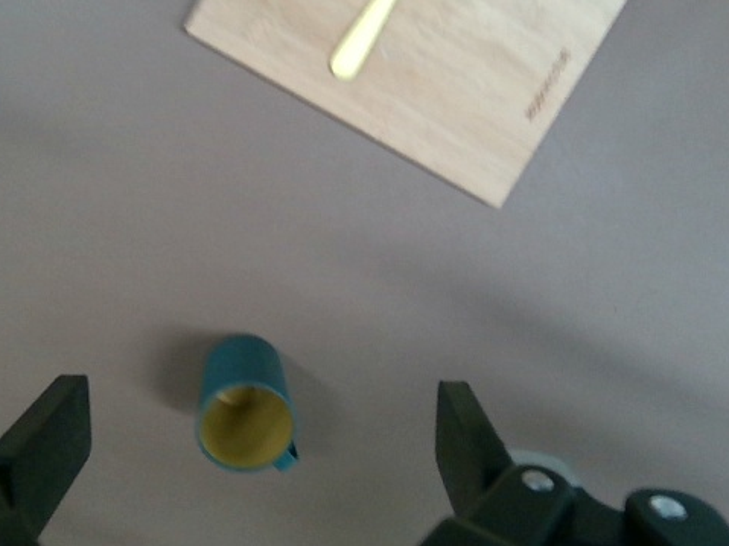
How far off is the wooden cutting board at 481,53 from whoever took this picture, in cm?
53 centimetres.
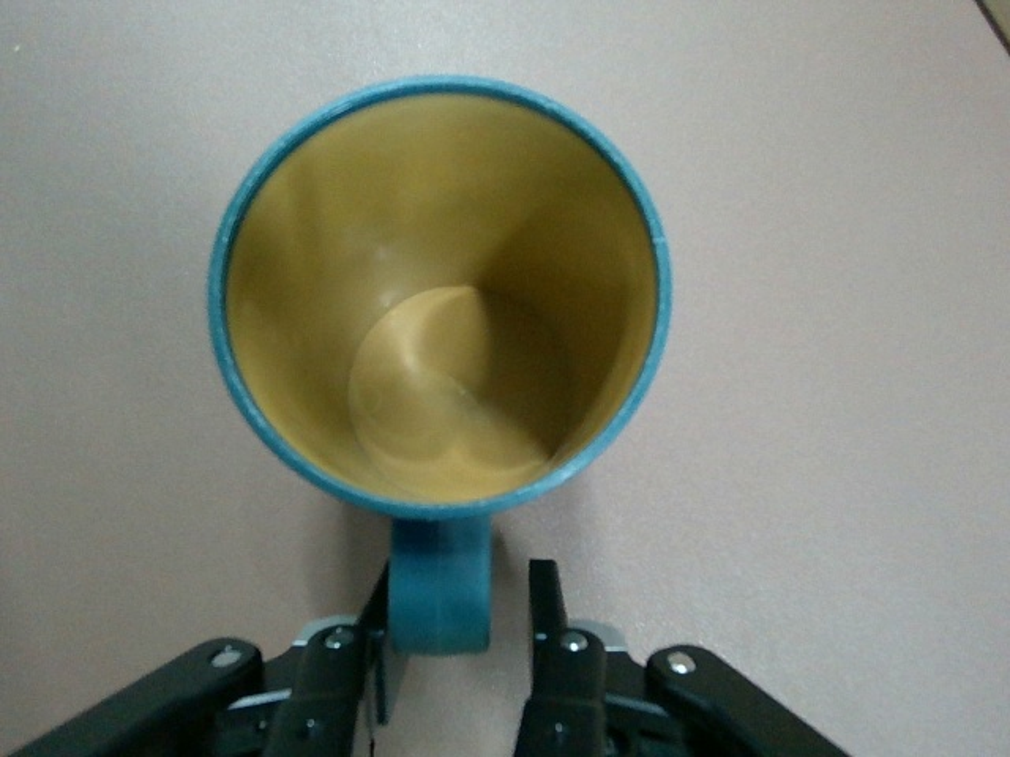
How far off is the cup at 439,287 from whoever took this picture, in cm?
20 centimetres.
